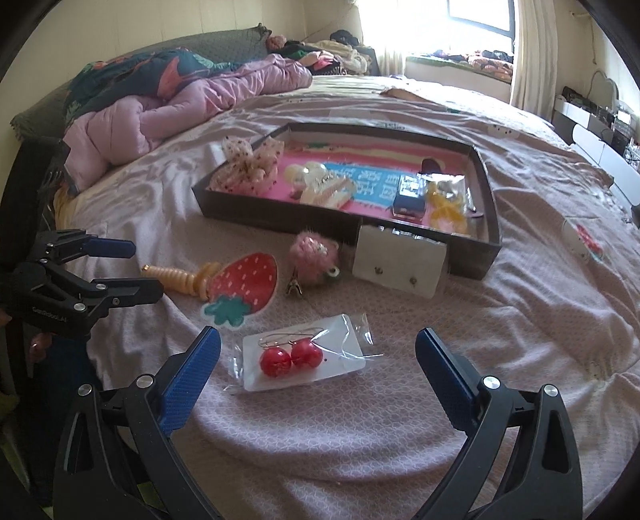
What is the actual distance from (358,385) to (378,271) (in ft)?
0.264

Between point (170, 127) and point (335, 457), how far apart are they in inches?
36.58

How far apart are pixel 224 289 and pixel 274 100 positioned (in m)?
0.737

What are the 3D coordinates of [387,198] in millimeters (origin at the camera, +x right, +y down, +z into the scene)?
(73, -68, 246)

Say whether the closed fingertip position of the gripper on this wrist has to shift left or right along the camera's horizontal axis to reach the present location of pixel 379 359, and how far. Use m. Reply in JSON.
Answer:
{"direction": "right", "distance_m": 0.035}

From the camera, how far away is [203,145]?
47.2 centimetres

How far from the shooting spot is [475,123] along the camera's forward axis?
42.7cm

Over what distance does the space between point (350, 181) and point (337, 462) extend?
232mm

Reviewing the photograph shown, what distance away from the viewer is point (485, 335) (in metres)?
0.130

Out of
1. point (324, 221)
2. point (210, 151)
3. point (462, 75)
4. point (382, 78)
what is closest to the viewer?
point (324, 221)

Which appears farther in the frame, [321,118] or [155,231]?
[321,118]

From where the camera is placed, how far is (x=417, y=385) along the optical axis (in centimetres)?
11.9

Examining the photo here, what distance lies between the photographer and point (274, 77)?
0.925 m

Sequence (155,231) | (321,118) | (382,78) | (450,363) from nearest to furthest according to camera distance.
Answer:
1. (450,363)
2. (155,231)
3. (321,118)
4. (382,78)

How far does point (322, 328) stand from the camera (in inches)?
5.81

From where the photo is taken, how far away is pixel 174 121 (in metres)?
0.630

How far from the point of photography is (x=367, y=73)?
185.3 cm

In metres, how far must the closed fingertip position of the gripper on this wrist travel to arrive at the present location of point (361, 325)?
0.036

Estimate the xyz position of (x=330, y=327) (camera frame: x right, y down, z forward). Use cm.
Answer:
(0.8, 4.0, 14.7)

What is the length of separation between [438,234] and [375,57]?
2.782 metres

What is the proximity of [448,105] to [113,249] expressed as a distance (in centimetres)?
94.4

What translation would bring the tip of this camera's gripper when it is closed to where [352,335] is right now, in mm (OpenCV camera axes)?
(20, 7, 12)

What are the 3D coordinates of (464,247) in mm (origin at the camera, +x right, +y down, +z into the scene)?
(105, -11, 153)

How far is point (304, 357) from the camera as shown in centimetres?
12.2

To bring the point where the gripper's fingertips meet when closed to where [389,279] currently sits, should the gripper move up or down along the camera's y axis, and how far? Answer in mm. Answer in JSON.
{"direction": "up", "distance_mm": 24}

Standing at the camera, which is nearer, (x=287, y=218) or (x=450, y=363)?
(x=450, y=363)

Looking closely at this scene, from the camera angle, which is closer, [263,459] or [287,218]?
[263,459]
